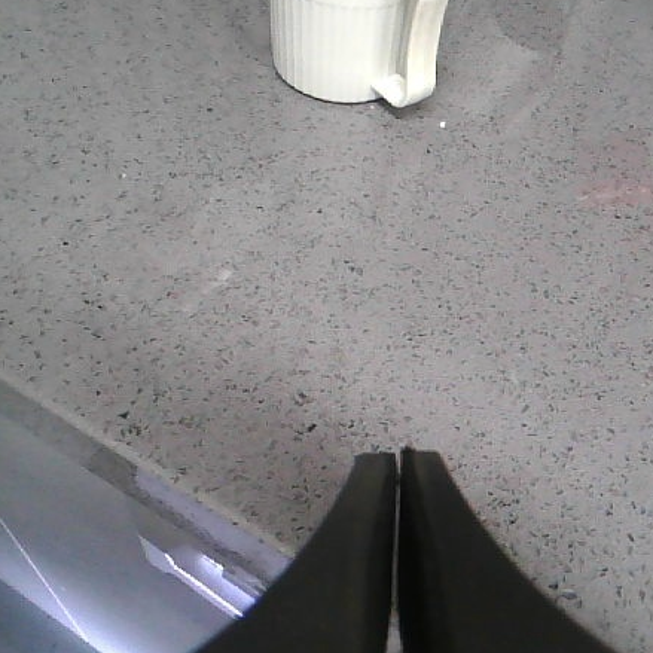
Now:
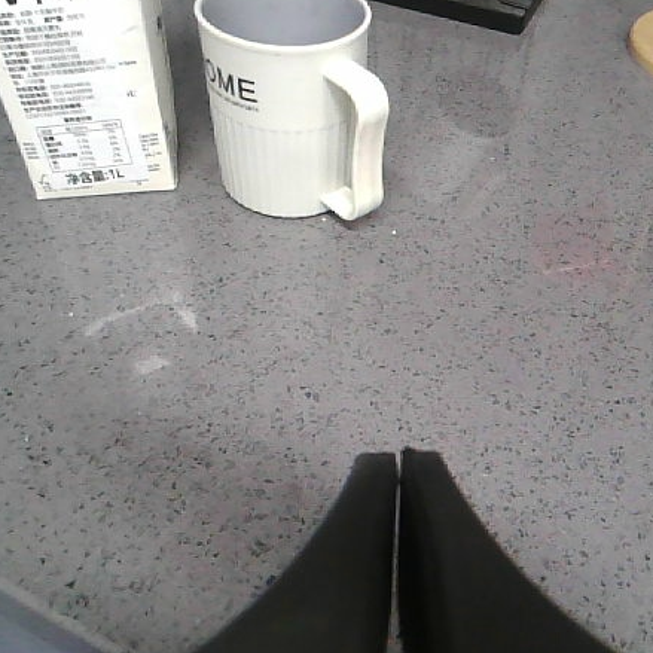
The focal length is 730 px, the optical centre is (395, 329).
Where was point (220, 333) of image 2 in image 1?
[268, 206]
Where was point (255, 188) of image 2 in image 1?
[307, 68]
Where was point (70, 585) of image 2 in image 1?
[123, 415]
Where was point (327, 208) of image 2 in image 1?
[378, 96]
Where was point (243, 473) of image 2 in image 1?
[287, 333]
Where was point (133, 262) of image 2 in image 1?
[184, 132]
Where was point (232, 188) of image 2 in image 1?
[284, 67]
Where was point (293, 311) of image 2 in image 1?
[340, 191]
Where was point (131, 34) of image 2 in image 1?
out of view
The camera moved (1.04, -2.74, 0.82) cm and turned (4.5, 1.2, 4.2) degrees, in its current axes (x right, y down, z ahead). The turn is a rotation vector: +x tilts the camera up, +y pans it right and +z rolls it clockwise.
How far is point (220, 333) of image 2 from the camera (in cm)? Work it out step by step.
In image 1: (268, 206)
Lens distortion: small
Corrected for the turn = (268, 206) rotated by (-4.5, -1.2, -4.2) degrees = (247, 274)
Shift in y = 274 - 333 = -59 px
Pixels from centre = 274 - 329 = -55 px
Depth = (focal length * move down - pixels from centre * move ahead) / shift = (730 * (-2.74) - (-55) * 0.82) / (-59) = (-2000.2 - (-45.1)) / (-59) = -1955.1 / (-59) = 33.1 cm
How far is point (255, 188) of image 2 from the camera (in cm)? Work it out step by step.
In image 1: (307, 68)
Lens distortion: small
Corrected for the turn = (307, 68) rotated by (-4.5, -1.2, -4.2) degrees = (277, 138)
Shift in y = 138 - 188 = -50 px
Pixels from centre = 138 - 329 = -191 px
Depth = (focal length * move down - pixels from centre * move ahead) / shift = (730 * (-2.74) - (-191) * 0.82) / (-50) = (-2000.2 - (-156.62)) / (-50) = -1843.58 / (-50) = 36.9 cm
